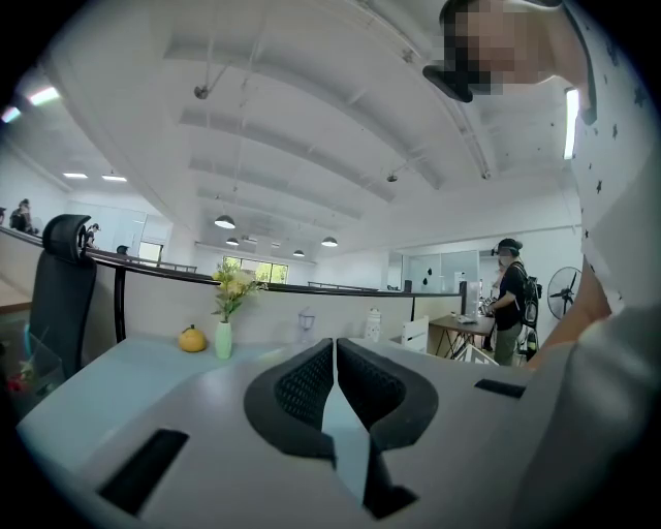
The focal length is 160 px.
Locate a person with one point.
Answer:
(507, 301)

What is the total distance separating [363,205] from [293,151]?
2720 millimetres

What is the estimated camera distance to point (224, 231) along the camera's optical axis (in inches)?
197.71

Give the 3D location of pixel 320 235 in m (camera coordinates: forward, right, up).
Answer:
(6.273, -0.449, 1.104)

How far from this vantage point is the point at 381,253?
4615mm

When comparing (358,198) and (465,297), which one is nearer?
(465,297)

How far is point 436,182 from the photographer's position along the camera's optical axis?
3.13 meters

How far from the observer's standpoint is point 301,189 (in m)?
4.23

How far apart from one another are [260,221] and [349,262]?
143.94 inches

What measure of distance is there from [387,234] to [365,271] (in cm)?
138.3

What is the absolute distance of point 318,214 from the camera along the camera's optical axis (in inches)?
207.53

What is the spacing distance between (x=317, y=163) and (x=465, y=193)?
3360 mm

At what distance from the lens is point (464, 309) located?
7.628 ft

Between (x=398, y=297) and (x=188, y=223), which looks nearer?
(x=398, y=297)

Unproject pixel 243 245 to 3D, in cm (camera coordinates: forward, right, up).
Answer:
(542.1, -333.9, 63.3)

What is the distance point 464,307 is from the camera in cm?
234.1

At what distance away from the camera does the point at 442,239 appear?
3.12m

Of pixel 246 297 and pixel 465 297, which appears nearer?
pixel 246 297
